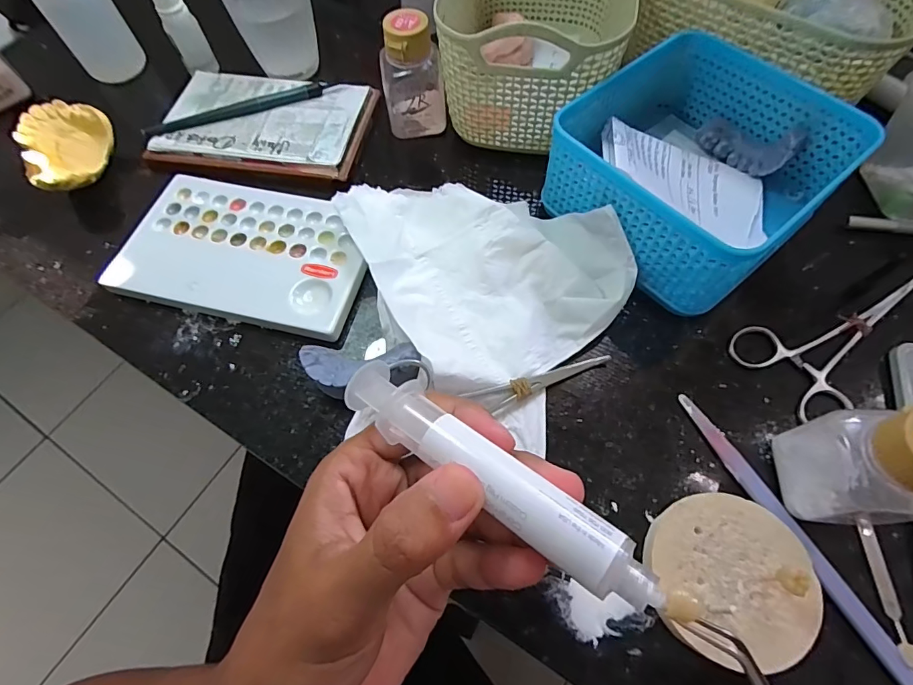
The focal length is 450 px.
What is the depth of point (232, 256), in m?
0.280
